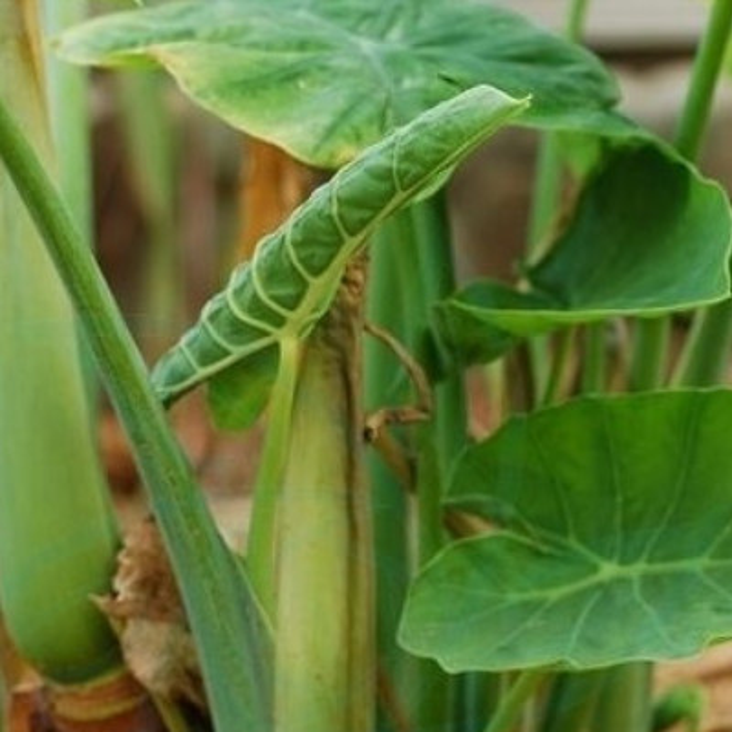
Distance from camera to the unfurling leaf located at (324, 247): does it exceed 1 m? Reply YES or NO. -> YES.
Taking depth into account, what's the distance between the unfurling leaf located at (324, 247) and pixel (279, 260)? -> 0.03 m.
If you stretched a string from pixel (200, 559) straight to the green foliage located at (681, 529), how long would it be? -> 0.26 m.
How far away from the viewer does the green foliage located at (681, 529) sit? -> 1.68 m.
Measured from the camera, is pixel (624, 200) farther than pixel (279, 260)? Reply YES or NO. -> YES.
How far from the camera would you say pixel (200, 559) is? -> 1.59 m.
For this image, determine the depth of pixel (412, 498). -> 1.81 m.
